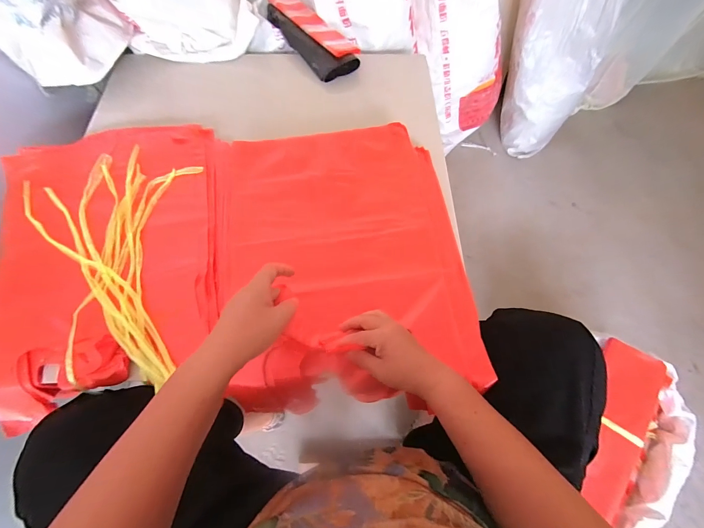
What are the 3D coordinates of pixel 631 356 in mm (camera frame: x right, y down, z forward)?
(601, 199, 650)

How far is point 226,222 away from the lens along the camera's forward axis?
0.566m

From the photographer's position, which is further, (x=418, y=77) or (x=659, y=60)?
(x=659, y=60)

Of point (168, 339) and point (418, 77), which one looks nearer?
point (168, 339)

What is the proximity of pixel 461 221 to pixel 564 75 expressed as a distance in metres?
0.555

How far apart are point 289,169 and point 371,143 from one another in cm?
17.6

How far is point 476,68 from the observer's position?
3.139 feet

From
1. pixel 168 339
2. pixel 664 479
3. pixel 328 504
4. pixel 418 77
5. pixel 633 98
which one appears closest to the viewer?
pixel 328 504

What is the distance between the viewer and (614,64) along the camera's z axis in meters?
1.262

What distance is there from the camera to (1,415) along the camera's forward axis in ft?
1.554

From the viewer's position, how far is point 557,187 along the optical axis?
1.163 metres

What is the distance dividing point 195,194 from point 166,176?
67mm

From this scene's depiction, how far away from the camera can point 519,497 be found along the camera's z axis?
31.9 centimetres

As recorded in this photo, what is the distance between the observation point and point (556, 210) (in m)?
1.144

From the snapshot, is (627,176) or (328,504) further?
(627,176)

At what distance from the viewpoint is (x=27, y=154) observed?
0.595 metres

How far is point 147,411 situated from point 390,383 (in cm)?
27.1

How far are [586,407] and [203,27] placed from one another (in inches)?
42.92

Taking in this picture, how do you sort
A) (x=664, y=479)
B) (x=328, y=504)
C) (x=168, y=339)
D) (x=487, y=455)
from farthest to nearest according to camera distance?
(x=664, y=479) → (x=168, y=339) → (x=487, y=455) → (x=328, y=504)

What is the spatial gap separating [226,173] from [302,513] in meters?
0.559

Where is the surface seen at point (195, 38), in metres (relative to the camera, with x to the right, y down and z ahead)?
(-0.386, -0.559, 0.748)

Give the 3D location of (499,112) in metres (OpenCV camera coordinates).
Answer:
(0.588, -0.602, 1.205)

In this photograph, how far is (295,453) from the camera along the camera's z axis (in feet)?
2.670
